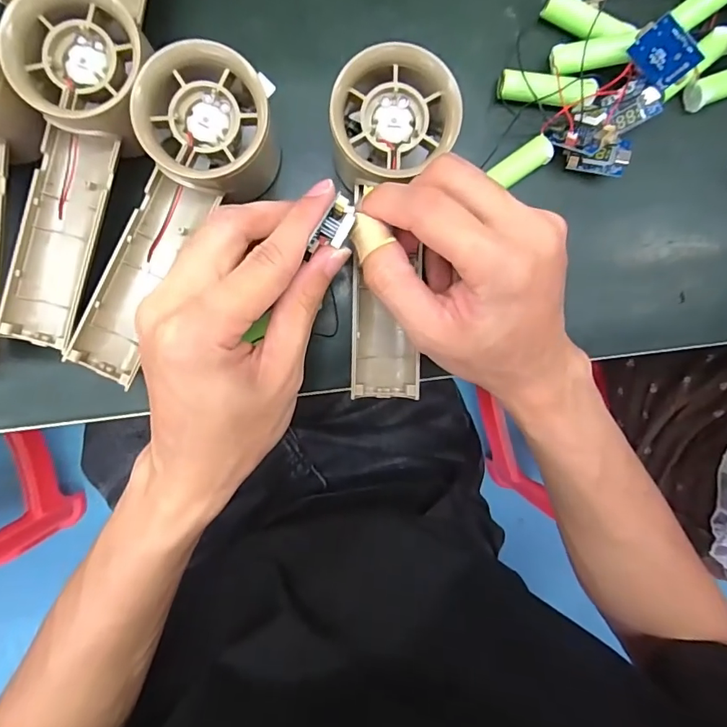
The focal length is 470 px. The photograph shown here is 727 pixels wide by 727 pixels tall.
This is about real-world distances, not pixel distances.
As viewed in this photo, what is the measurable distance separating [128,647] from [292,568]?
12.3 centimetres

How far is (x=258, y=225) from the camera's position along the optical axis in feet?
0.600

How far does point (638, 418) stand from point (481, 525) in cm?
22.0

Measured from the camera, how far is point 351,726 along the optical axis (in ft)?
0.856

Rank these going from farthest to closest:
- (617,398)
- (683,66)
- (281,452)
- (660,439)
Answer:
1. (617,398)
2. (660,439)
3. (281,452)
4. (683,66)

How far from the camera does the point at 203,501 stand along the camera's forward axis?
8.12 inches

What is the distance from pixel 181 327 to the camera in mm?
161

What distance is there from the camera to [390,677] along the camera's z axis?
0.294m

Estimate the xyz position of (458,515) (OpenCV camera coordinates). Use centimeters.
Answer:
(8.0, 12.7, 40.1)

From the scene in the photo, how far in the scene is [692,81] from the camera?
0.804 ft

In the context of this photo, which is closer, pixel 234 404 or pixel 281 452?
pixel 234 404

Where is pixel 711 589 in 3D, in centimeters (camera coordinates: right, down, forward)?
(21.3, 13.8, 29.4)

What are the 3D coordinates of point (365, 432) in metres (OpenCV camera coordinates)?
(0.002, 0.062, 0.432)

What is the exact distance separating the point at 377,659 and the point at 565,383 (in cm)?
21.2

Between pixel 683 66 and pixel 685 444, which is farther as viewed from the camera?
pixel 685 444

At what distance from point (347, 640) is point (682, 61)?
378 millimetres

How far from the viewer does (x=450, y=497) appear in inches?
15.63

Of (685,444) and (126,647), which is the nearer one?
(126,647)

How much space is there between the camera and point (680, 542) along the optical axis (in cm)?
28.9

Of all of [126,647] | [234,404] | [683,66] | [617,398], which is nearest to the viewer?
[234,404]

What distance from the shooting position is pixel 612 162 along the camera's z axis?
244mm

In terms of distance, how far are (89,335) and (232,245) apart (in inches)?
3.95

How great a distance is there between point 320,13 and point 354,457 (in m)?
0.343
